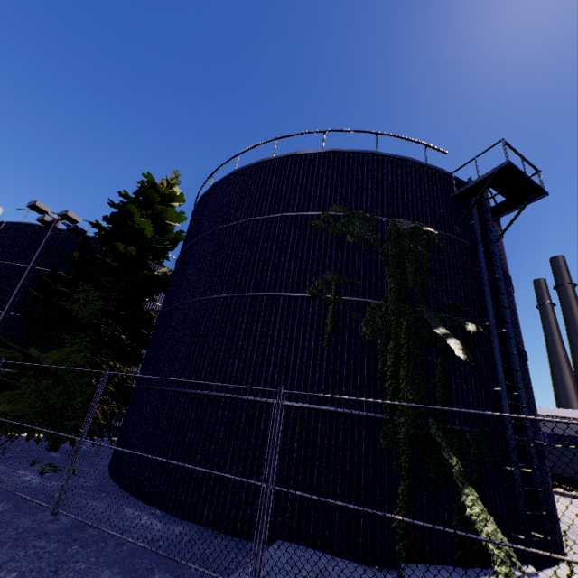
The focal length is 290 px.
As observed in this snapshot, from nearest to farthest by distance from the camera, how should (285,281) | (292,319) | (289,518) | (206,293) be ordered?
(289,518) → (292,319) → (285,281) → (206,293)

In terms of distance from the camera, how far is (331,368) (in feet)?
25.6

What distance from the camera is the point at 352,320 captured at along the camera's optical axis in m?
8.33

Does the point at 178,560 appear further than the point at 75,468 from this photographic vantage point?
No

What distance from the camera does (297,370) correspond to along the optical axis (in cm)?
788

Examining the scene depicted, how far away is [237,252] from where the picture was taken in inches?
408

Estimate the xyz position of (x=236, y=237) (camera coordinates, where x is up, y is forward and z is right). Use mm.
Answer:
(1902, 10773, -1970)

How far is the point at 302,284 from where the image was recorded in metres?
8.98

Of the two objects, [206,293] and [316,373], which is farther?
[206,293]

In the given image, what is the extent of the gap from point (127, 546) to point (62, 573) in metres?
1.18

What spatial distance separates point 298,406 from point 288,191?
7.46 metres

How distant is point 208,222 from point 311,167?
490 cm

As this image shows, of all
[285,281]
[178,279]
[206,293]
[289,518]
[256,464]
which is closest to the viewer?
[289,518]

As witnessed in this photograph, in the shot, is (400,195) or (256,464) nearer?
(256,464)

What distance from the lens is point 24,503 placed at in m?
6.74

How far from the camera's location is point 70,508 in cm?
686

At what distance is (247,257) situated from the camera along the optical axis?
1005cm

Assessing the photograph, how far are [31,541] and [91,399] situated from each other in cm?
877

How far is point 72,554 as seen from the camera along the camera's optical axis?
5.00 m

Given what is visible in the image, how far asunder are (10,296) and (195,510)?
18.5 meters

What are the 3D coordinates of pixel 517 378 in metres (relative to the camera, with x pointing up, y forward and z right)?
(-2.71, 8.72, 6.91)

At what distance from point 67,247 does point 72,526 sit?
731 inches

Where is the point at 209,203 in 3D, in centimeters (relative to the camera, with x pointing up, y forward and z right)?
(389, 1318, -360)
